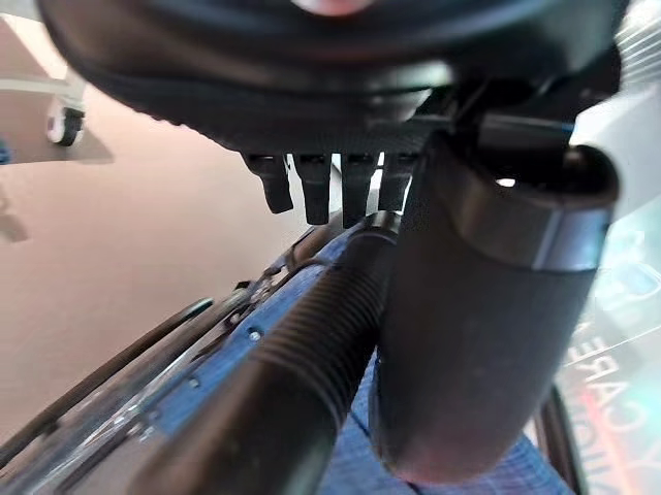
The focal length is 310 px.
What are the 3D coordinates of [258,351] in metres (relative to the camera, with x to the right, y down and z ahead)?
(-0.017, 0.019, 0.062)

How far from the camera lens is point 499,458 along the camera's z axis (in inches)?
2.72

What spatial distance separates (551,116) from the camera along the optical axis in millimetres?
53

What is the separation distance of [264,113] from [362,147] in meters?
0.029

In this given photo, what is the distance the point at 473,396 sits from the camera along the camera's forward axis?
63mm

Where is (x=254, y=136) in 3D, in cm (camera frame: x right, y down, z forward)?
(-2.0, -2.6, 6.7)

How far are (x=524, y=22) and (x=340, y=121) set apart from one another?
3.4 cm

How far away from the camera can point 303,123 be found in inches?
2.50

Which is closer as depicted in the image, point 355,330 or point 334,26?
point 334,26

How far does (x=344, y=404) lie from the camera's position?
0.061 meters

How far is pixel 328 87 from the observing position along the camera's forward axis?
5.7 cm

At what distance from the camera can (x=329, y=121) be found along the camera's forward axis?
0.065 metres

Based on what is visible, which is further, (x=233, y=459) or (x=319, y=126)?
(x=319, y=126)

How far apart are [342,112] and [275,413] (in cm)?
5.7

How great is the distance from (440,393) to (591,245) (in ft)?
0.128

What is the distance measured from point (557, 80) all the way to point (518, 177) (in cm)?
1.7

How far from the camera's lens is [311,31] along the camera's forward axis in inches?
1.85

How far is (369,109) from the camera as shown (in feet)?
0.209

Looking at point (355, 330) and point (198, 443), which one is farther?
point (355, 330)

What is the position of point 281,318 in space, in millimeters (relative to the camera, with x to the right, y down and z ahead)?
(-14, 14, 70)
